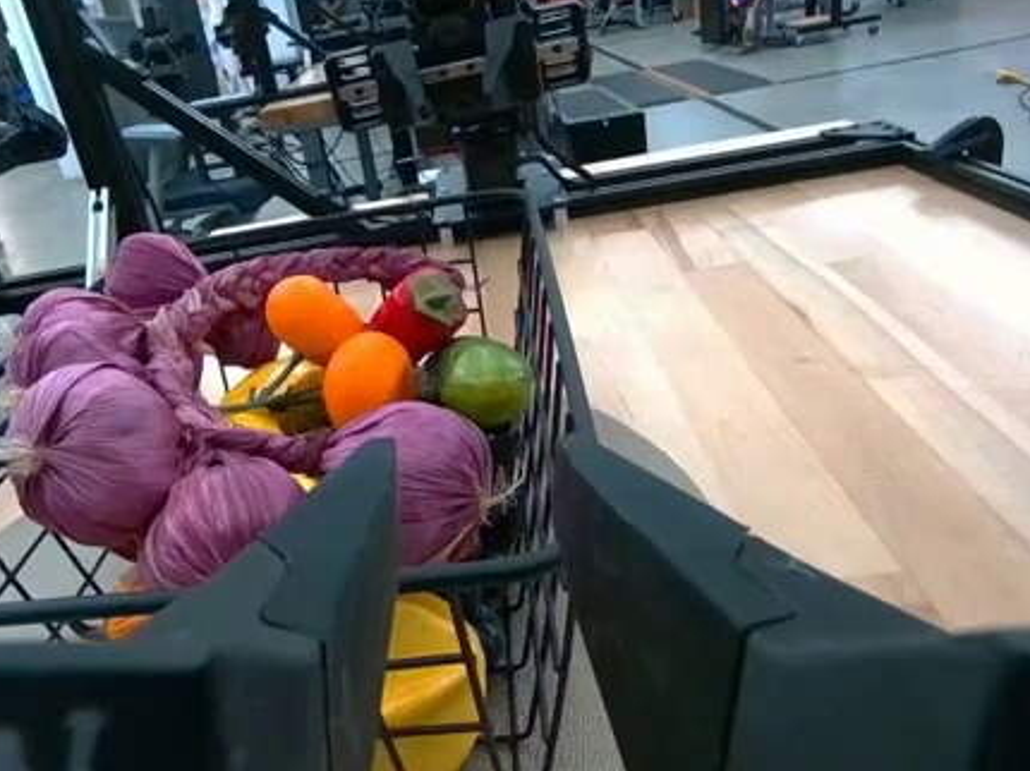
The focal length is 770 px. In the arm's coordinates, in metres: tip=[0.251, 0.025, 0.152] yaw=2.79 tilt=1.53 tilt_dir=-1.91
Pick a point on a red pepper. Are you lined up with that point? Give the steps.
Red pepper: at (425, 310)
Going straight down, the gripper lands: below the picture
Offset right in the picture ≈ -0.019 m
Offset up in the picture ≈ 0.204 m
Picture right, in the arm's axes = (cos(yaw), sin(yaw)) = (cos(2.79), sin(2.79)) = (-0.939, 0.344)
Picture up, in the arm's axes = (-sin(yaw), cos(yaw)) = (-0.344, -0.939)
Move = offset right * picture right + offset up * picture up = -0.019 * (-0.939, 0.344) + 0.204 * (-0.344, -0.939) = (-0.052, -0.198) m
Goal = tip + move = (0.251, 0.025) + (-0.052, -0.198) = (0.199, -0.173) m
Distance to move = sqrt((-0.052)^2 + (-0.198)^2) = 0.205 m
Lined up (within 0.02 m)? 0.205 >= 0.02, so no
